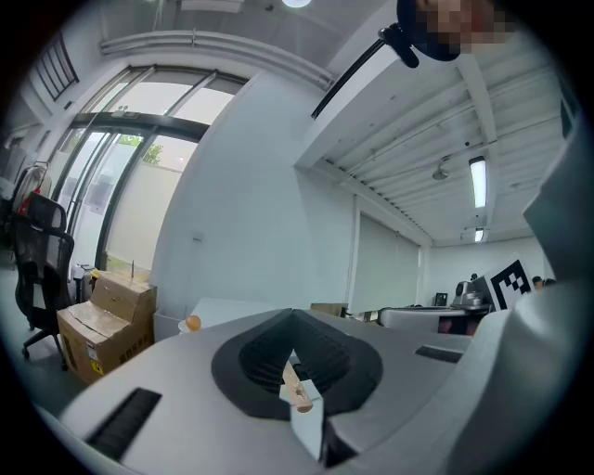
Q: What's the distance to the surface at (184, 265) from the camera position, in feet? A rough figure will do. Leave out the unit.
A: 4
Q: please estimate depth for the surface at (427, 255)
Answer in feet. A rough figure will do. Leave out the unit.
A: 12
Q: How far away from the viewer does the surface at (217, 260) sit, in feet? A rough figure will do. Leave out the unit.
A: 4
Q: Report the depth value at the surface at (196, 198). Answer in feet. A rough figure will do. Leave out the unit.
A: 4
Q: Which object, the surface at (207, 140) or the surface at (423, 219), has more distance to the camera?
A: surface at (423, 219)
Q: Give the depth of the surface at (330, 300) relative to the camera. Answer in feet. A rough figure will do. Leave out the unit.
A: 6
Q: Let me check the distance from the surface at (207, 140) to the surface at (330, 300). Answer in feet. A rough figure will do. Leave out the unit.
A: 8
